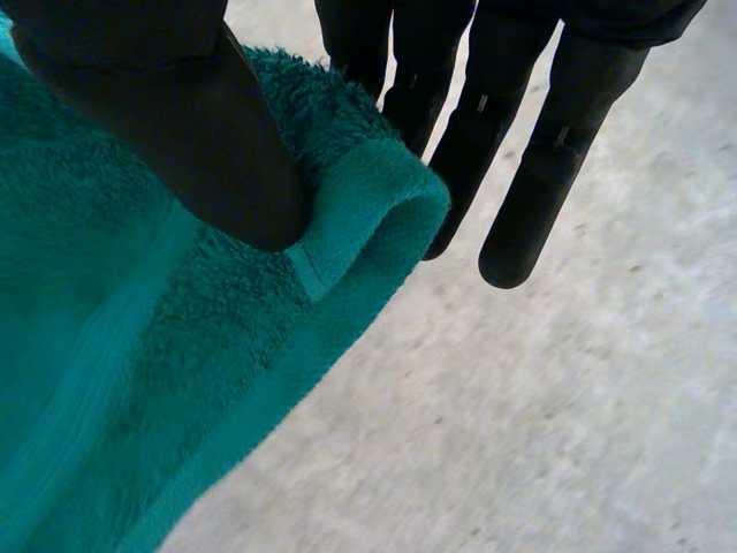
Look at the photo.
Relative to the camera, pixel [286, 463] sits at a depth of 50.8 cm.
Pixel [197, 535] has a depth from the camera of 48.0 cm.
Straight-line distance, pixel [286, 463] to pixel [484, 493]: 23.8 cm.
